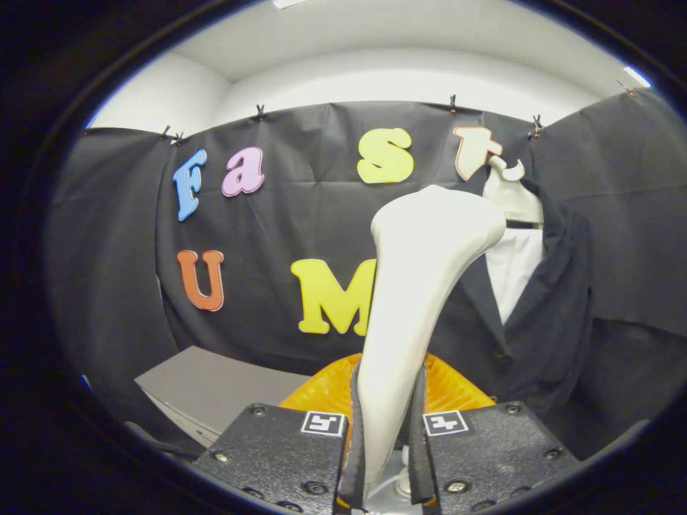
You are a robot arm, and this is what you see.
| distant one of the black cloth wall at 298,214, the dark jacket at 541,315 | The black cloth wall. |
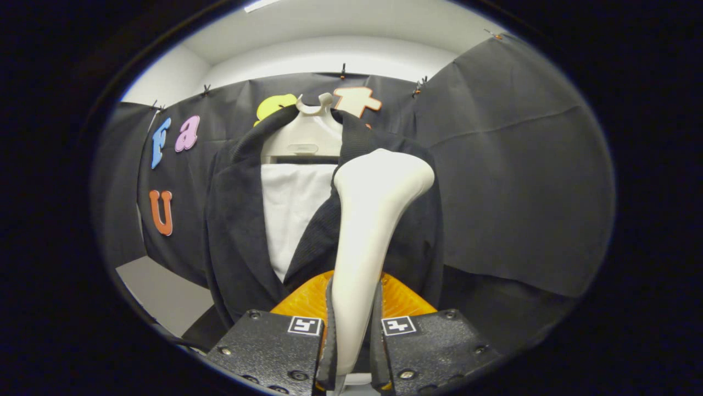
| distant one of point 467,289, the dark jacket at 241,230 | Point 467,289. |
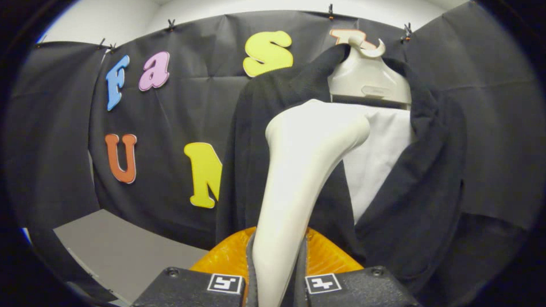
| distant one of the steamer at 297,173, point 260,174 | Point 260,174. |
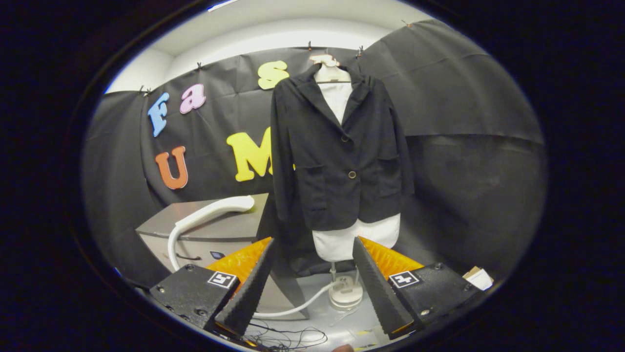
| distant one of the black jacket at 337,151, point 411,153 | Point 411,153. |
